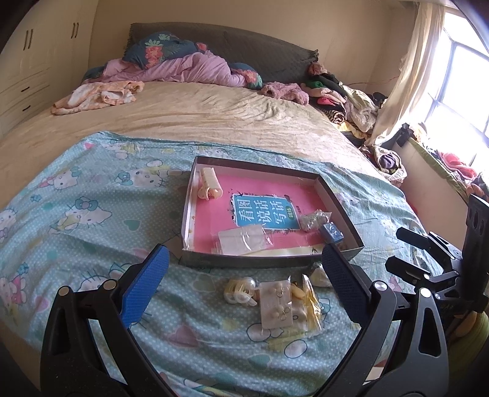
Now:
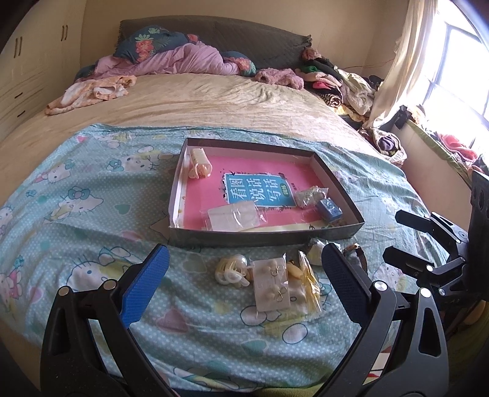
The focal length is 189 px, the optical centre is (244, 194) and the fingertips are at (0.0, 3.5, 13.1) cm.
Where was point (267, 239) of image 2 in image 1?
[273, 261]
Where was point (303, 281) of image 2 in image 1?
[306, 301]
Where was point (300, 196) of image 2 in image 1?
[305, 220]
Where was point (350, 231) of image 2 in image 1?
[350, 254]
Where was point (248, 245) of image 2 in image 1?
[255, 266]
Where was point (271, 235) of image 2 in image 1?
[277, 258]
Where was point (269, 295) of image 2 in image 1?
[274, 314]
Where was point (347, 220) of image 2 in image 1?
[348, 243]
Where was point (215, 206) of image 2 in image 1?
[225, 229]
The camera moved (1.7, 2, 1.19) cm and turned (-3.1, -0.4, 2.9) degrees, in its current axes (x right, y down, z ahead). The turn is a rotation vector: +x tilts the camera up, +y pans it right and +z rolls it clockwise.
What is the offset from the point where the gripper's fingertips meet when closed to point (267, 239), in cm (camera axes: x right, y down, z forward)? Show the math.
In image 1: (273, 261)
Lens distortion: too large to triangulate
Estimated depth ≈ 23.5 cm
Right of the camera ≈ 3.0 cm
Down from the camera ≈ 5.7 cm
From the fingertips = (right, down, depth) − fingertips = (3.0, 5.7, 23.5) − (0.0, 3.5, 13.1) = (3.0, 2.2, 10.4) cm
Between the fingers? no
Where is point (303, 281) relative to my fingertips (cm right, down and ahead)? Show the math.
In image 1: (306, 301)
Lens distortion: too large to triangulate
Estimated depth ≈ 20.2 cm
Right of the camera ≈ 7.2 cm
Down from the camera ≈ 10.4 cm
From the fingertips = (right, down, depth) − fingertips = (7.2, 10.4, 20.2) − (0.0, 3.5, 13.1) = (7.2, 6.9, 7.1) cm
Between the fingers? no
